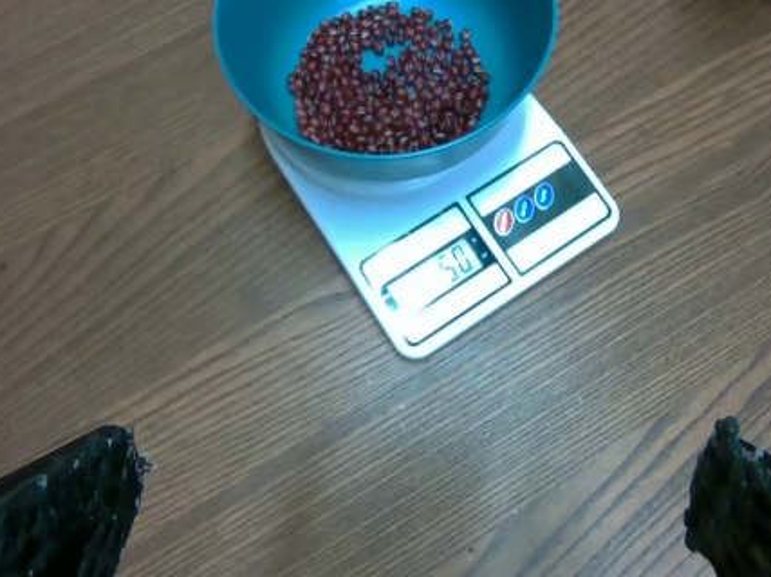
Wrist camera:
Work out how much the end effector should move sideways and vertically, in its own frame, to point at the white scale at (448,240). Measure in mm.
14 mm to the right, then 67 mm down
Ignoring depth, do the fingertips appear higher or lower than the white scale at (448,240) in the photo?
lower
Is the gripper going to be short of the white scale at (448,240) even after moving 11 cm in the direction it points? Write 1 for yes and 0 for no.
1
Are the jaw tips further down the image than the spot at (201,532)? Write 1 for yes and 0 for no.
0
